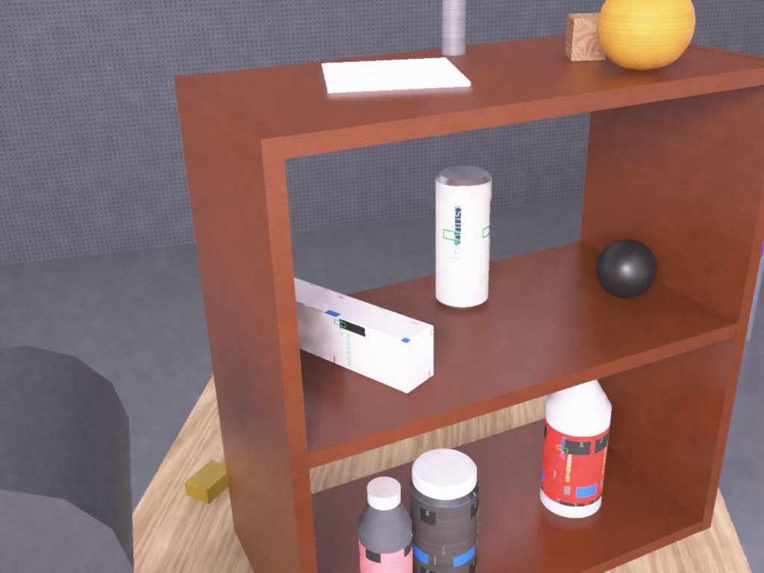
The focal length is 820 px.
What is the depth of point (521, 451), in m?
0.993
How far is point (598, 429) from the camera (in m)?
0.840
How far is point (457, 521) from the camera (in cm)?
74.8
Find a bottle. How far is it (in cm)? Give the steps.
Position in the image: (385, 530)
Opposite edges: (358, 524), (411, 524)
Size in pixels = 411 − 358 = 53 px
True size ≈ 4.8 cm
Depth = focal length × true size / size in pixels = 820 × 4.8 / 53 = 74.3 cm
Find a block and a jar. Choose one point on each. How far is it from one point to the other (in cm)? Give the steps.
Block: at (583, 38), depth ≈ 70.0 cm
Jar: at (444, 512), depth ≈ 74.2 cm
Difference across the image ≈ 43.4 cm
Depth difference = 74.2 − 70.0 = 4.2 cm
Straight-line distance = √(difference across the image² + depth difference²) = √(43.4² + 4.2²) = 43.6 cm
